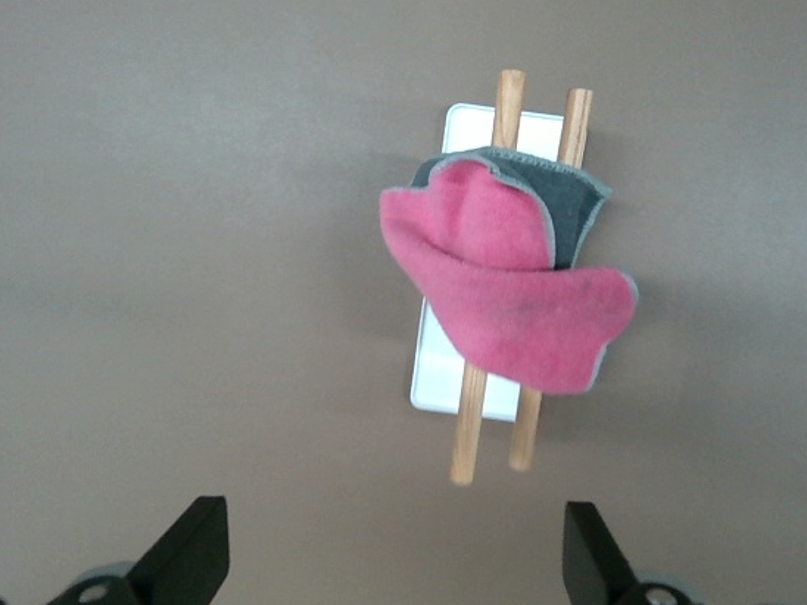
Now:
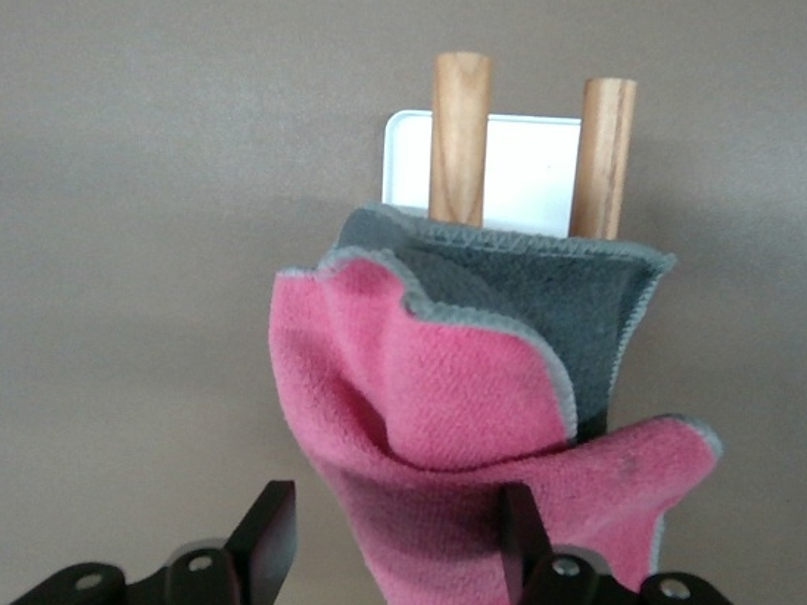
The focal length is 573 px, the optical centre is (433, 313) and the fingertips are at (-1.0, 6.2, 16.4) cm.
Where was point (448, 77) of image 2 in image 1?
[506, 80]
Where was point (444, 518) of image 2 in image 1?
[489, 294]
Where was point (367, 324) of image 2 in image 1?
[454, 200]
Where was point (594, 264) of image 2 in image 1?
[567, 177]
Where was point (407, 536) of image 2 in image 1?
[470, 300]
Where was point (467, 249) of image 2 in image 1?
[510, 160]
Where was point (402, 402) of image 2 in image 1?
[473, 234]
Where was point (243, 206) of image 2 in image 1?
[349, 157]
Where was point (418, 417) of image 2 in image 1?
[481, 240]
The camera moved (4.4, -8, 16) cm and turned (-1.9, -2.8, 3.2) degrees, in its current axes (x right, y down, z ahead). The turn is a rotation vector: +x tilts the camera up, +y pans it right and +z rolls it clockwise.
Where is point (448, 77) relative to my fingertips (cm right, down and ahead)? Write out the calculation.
Same point in image 1: (506, 80)
Lens distortion: small
Without the rotation = (506, 80) rotated by (1.9, 2.8, -3.2) degrees = (522, 51)
Parallax in x = 522 − 448 = 74 px
Pixels from centre = 522 − 433 = 89 px
Depth = (focal length × move right − pixels from centre × move ahead) / parallax = (573 × 4.4 − 89 × 16) / 74 = (2521.2 − 1424) / 74 = 1097.2 / 74 = 14.8 cm
Right of the camera = (x − centre x) × depth / focal length = (448 − 433) × 14.8 / 573 = 0.4 cm
Down from the camera = (y − centre y) × depth / focal length = (77 − 313) × 14.8 / 573 = -6.1 cm
Offset = (right, down, depth) − fingertips = (0.4, -6.1, 14.8) − (-1.0, 6.2, 16.4) = (1.4, -12.3, -1.6) cm
Would closing now pinch that exact spot? no
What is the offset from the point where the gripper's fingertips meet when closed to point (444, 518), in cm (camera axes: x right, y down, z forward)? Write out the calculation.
Same point in image 1: (489, 294)
Lens distortion: small
Without the rotation = (489, 294) rotated by (1.9, 2.8, -3.2) degrees = (516, 271)
Parallax in y = 271 − 518 = -247 px
Pixels from centre = 271 − 313 = -42 px
Depth = (focal length × move down − pixels from centre × move ahead) / parallax = (573 × (-8) − (-42) × 16) / (-247) = (-4584 − (-672)) / (-247) = -3912 / (-247) = 15.8 cm
Right of the camera = (x − centre x) × depth / focal length = (444 − 433) × 15.8 / 573 = 0.3 cm
Down from the camera = (y − centre y) × depth / focal length = (518 − 313) × 15.8 / 573 = 5.7 cm
Offset = (right, down, depth) − fingertips = (0.3, 5.7, 15.8) − (-1.0, 6.2, 16.4) = (1.3, -0.5, -0.6) cm
Would closing now pinch that exact spot? yes
